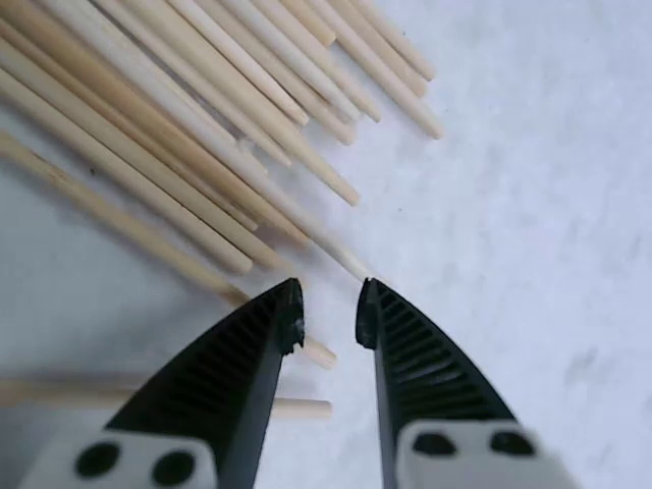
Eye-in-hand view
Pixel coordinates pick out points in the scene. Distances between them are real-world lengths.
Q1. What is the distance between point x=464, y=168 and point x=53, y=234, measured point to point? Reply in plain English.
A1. The distance separating point x=464, y=168 and point x=53, y=234 is roughly 137 millimeters.

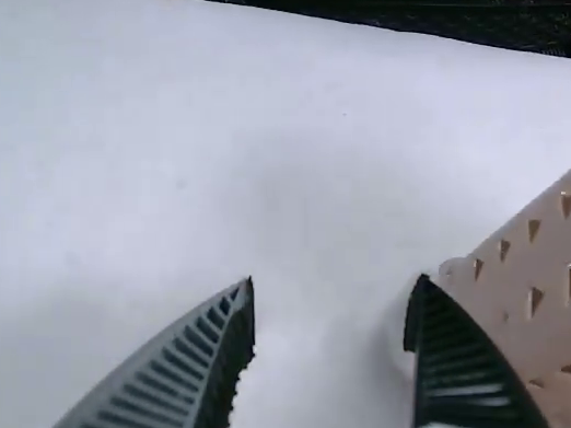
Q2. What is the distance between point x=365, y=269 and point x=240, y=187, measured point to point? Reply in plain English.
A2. The distance separating point x=365, y=269 and point x=240, y=187 is roughly 78 millimeters.

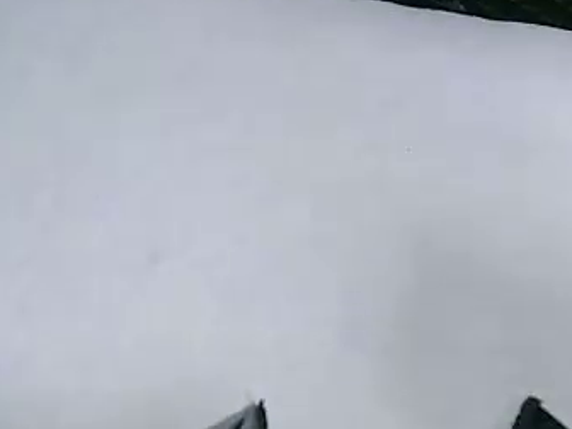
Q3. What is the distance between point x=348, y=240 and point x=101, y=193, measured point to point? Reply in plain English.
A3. The distance separating point x=348, y=240 and point x=101, y=193 is roughly 89 millimeters.

